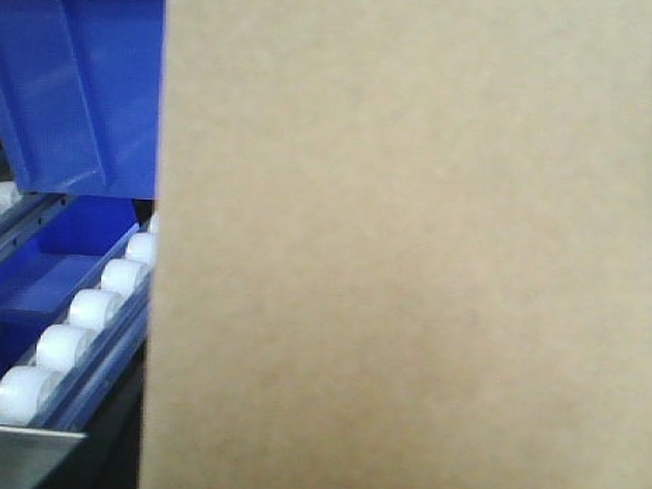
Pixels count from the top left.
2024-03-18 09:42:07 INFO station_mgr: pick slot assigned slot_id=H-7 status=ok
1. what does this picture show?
A plain brown cardboard-like surface fills most of the frame, with blue plastic bins and a white roller track visible at the left.
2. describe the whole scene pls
A plain tan surface that looks like cardboard is very close to the camera and hides most of the view. On the left there are blue plastic bins and a metal rail with a row of white rollers, with a dark area below.
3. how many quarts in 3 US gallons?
12 quarts
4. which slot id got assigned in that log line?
The assigned slot id is H-7.
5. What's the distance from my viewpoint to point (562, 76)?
71 millimeters
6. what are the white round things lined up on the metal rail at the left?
They look like the small white rollers of a roller track.
